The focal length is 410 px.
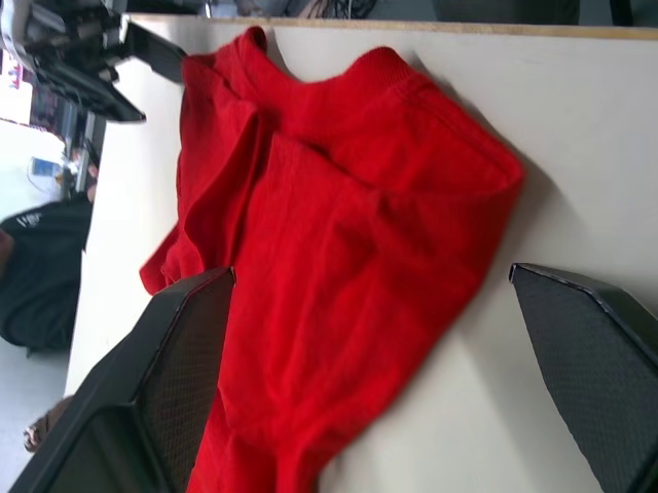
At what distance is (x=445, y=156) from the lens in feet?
0.382

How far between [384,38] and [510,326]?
110mm

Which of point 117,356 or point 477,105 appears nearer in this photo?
point 117,356

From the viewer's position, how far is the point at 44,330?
0.965 m

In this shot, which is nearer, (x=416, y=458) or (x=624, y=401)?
(x=624, y=401)

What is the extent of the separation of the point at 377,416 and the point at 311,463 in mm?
42

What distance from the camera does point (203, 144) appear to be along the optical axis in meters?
0.276

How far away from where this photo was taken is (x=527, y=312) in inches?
3.60

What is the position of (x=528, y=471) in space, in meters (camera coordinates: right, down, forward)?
(0.048, 0.054, 0.095)

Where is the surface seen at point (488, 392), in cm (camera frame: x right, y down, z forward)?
(4.3, 3.9, 10.7)

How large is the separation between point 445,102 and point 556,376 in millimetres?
79

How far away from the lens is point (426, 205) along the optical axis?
0.362ft

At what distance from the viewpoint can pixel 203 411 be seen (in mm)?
75

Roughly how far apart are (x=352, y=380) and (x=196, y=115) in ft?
0.725

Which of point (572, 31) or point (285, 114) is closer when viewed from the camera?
point (572, 31)

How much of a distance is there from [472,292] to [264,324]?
0.351 feet

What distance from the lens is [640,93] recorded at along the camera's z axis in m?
0.088

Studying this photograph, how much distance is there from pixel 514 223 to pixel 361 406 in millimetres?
80

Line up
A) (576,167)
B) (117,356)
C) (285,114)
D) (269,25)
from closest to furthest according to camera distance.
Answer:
(117,356)
(576,167)
(285,114)
(269,25)

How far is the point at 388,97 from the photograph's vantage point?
13.4cm

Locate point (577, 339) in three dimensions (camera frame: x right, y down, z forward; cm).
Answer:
(4.6, 1.7, 7.4)

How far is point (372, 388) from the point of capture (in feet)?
0.446

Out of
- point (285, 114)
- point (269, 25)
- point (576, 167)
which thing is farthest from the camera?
point (269, 25)
